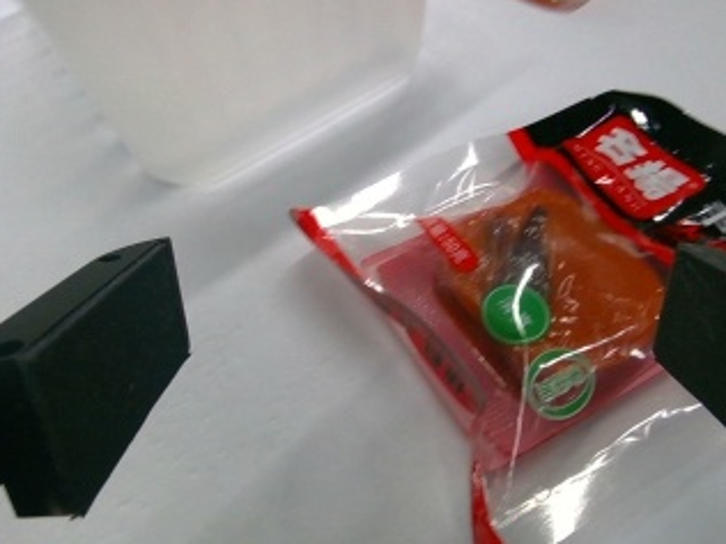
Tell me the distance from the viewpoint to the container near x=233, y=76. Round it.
That's 17 centimetres.

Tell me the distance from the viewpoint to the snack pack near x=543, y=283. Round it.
That's 13 centimetres.

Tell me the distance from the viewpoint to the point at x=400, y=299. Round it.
That's 14 centimetres.

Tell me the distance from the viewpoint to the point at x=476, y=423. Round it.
That's 12 centimetres.

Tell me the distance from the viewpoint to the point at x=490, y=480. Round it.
That's 12 centimetres.

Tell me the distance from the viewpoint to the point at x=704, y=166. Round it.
That's 17 centimetres.

